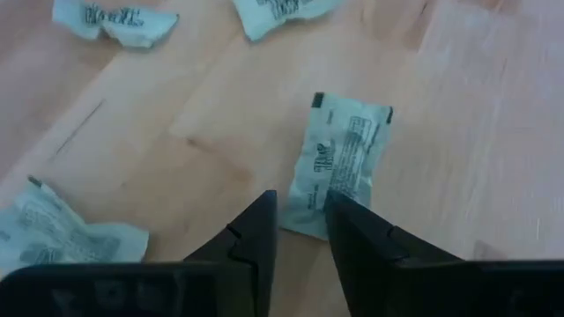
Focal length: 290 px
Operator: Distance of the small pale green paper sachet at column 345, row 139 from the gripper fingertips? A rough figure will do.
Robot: 3 cm away.
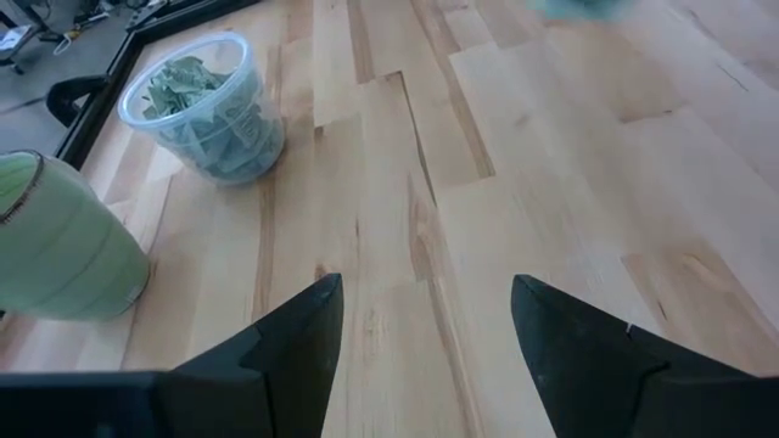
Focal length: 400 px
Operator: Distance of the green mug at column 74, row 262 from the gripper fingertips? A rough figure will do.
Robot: 24 cm away.
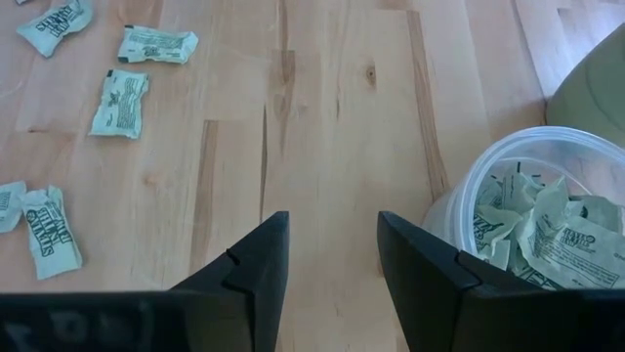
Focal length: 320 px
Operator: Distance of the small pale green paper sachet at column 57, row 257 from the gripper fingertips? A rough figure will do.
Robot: 19 cm away.
